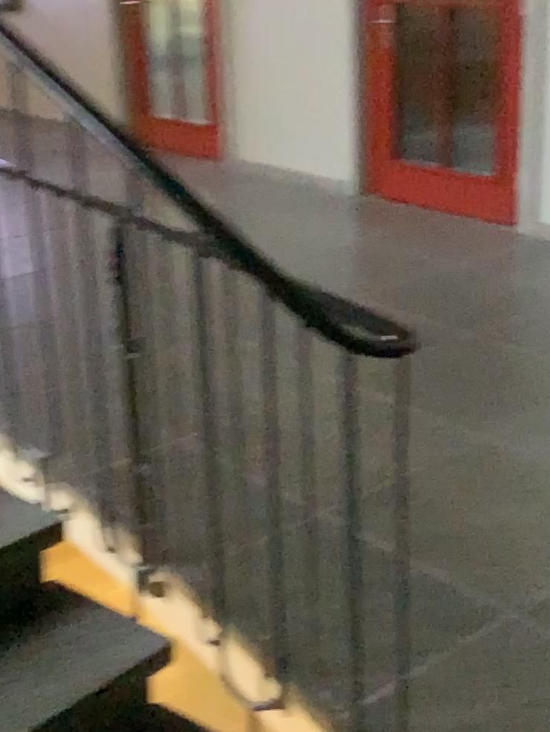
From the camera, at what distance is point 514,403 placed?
3.85m

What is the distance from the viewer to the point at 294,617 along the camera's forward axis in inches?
107

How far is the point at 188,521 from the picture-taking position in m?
3.14

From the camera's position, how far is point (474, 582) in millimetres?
2860

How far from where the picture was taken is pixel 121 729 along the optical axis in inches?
85.4

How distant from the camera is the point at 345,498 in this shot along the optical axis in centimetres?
260

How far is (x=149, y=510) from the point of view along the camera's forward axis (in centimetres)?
313

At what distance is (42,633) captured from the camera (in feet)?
7.43
